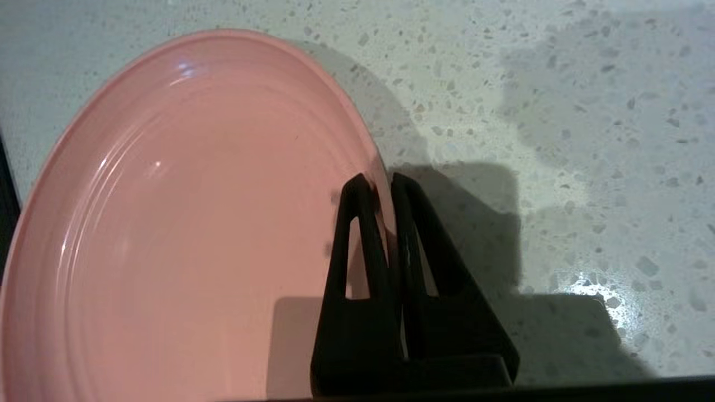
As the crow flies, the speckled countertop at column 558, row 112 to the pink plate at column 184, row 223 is 18.0 cm.
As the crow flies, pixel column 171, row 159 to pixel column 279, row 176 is 7.3 cm.
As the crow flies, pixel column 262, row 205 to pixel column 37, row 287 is 13.3 cm.
